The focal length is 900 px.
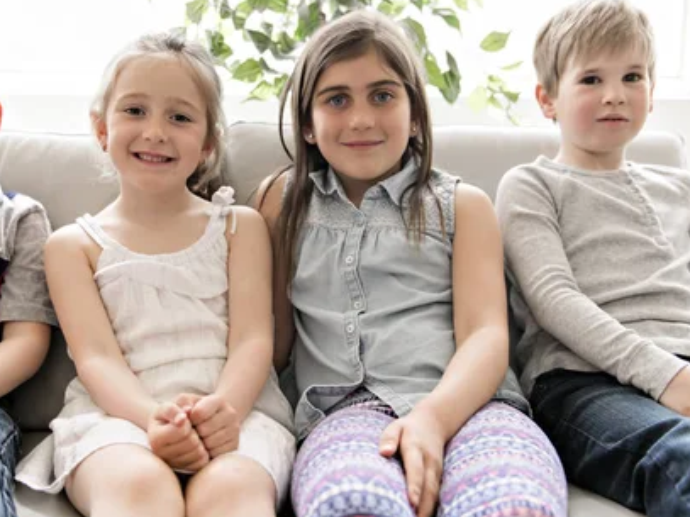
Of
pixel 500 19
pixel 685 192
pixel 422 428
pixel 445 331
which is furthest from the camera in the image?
pixel 500 19

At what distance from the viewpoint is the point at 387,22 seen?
146 centimetres

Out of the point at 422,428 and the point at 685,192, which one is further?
the point at 685,192

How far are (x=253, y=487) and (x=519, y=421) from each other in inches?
14.5

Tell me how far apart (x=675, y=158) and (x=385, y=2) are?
25.8 inches

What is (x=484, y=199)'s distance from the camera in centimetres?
146

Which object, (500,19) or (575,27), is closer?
(575,27)

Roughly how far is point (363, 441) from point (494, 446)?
0.53ft

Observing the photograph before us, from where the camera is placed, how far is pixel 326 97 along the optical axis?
1414 millimetres

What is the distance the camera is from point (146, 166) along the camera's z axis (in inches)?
54.2

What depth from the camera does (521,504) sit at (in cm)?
96

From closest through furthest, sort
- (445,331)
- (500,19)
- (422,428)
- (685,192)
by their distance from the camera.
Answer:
(422,428) → (445,331) → (685,192) → (500,19)

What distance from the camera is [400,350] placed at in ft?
4.40

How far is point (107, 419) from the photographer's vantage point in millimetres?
1225

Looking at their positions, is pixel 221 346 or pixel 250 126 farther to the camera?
pixel 250 126

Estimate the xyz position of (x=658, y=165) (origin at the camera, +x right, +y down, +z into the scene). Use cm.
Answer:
(58, -17, 169)

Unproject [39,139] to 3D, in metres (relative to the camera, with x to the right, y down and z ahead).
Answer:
(-0.54, -0.21, 1.57)

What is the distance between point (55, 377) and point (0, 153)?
411 mm

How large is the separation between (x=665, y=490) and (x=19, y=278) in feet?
3.19

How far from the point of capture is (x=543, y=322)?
143 cm

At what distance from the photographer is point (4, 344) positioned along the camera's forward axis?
1.33 m

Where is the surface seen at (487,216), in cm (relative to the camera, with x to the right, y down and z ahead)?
(22, -7, 143)

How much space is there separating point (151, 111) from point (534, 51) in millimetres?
720
